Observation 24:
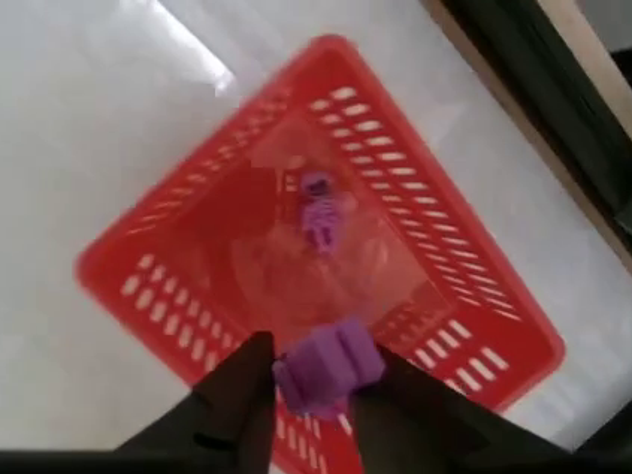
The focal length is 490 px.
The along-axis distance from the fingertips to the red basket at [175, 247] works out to 0.11 m.
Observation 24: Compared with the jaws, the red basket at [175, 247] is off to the left.
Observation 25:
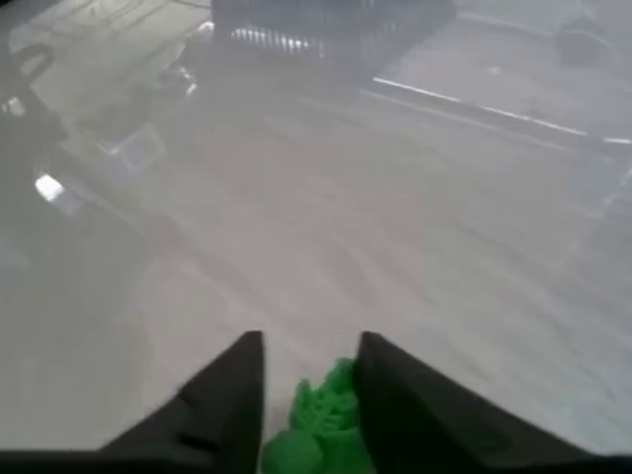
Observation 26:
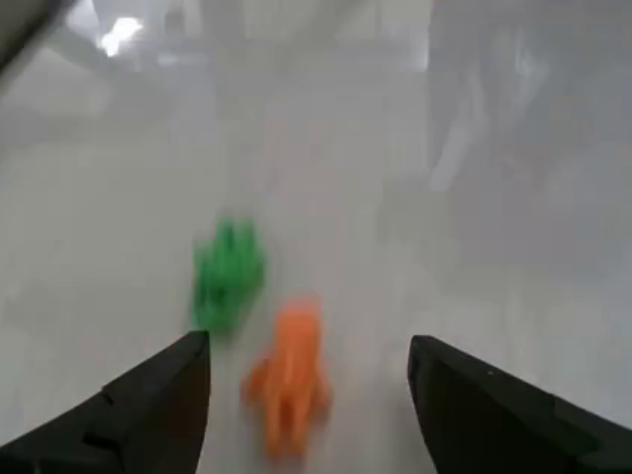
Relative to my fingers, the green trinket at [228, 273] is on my left.
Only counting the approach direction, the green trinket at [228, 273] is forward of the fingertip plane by 0.04 m.
